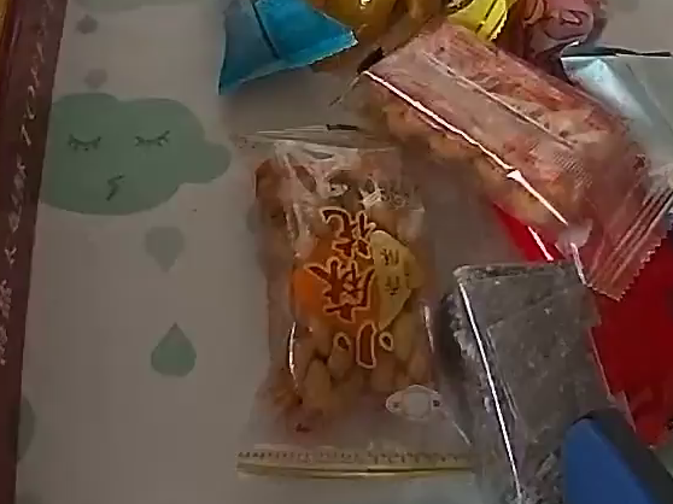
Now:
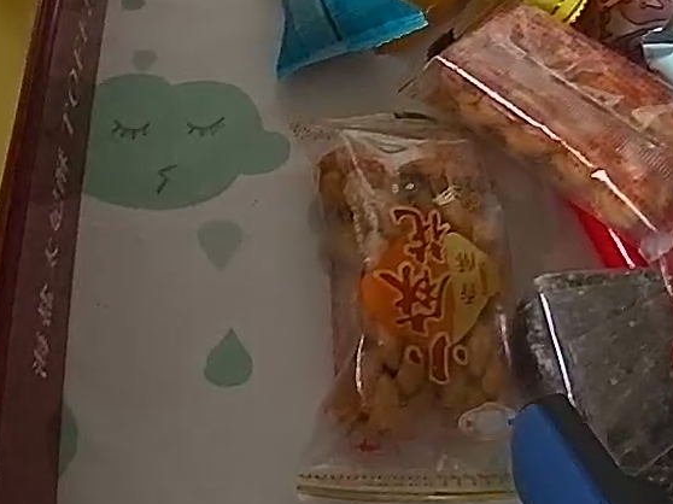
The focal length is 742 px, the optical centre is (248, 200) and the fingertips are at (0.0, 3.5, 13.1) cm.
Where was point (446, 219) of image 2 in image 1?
[372, 219]
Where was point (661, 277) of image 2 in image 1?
[576, 268]
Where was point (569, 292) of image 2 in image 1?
[487, 282]
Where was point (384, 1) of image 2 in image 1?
[317, 22]
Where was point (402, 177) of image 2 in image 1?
[331, 181]
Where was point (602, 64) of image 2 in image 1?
[520, 76]
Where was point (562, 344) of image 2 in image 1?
[481, 330]
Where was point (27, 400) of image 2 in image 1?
out of view
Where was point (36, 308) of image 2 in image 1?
out of view
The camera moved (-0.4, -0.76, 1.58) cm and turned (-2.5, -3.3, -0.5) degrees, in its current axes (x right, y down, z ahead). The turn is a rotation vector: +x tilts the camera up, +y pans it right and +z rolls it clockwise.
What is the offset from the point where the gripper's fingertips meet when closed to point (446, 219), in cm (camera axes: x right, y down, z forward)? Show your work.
In image 1: (372, 219)
Lens distortion: small
Without the rotation = (372, 219) rotated by (2.5, 3.3, 0.5) degrees = (416, 188)
Shift in y = 188 - 219 = -31 px
Pixels from centre = 188 - 200 = -12 px
Depth = (focal length · move down - pixels from centre · move ahead) / shift = (742 · (-0.76) - (-12) · 1.58) / (-31) = (-563.92 - (-18.96)) / (-31) = -544.96 / (-31) = 17.6 cm
Right of the camera = (x - centre x) · depth / focal length = (446 - 248) · 17.6 / 742 = 4.7 cm
Down from the camera = (y - centre y) · depth / focal length = (219 - 200) · 17.6 / 742 = 0.5 cm
Offset = (right, down, depth) - fingertips = (4.7, 0.5, 17.6) - (0.0, 3.5, 13.1) = (4.7, -3.0, 4.5) cm
Between the fingers? no
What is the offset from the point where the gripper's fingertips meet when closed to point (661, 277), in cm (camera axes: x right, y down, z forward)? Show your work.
In image 1: (576, 268)
Lens distortion: too large to triangulate
Estimated depth ≈ 15.2 cm
Right of the camera ≈ 9.5 cm
Down from the camera ≈ 1.8 cm
Offset = (right, down, depth) - fingertips = (9.5, 1.8, 15.2) - (0.0, 3.5, 13.1) = (9.5, -1.7, 2.1) cm
Between the fingers? no
